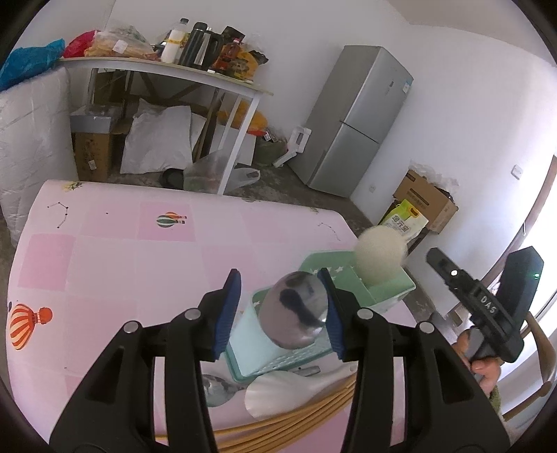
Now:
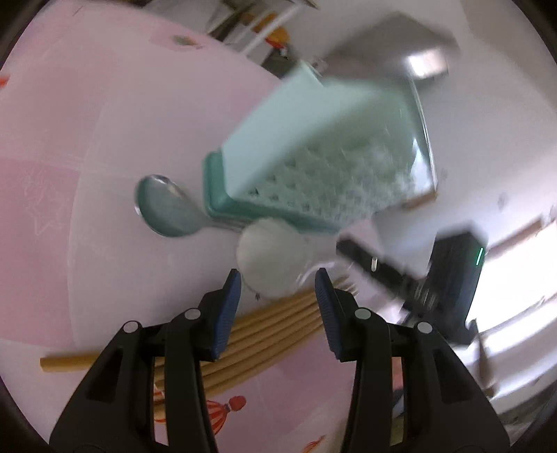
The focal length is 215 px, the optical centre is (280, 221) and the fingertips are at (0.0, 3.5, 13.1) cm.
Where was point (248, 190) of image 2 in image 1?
[257, 370]
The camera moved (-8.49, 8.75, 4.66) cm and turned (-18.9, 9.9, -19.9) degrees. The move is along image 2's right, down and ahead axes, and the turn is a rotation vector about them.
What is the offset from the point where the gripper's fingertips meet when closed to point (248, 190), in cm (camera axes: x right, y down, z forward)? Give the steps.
Same point in image 1: (257, 370)
Lens distortion: too large to triangulate
Depth by eye ≈ 15.4 cm
Right of the camera = (x - centre x) · depth / focal length = (248 - 280) · 15.4 / 215 = -2.3 cm
Down from the camera = (y - centre y) · depth / focal length = (190 - 221) · 15.4 / 215 = -2.2 cm
From the fingertips = (right, down, depth) - fingertips = (-2.3, -2.2, 15.4) - (0.0, 3.5, 13.1) = (-2.3, -5.7, 2.3) cm
Between the fingers? no
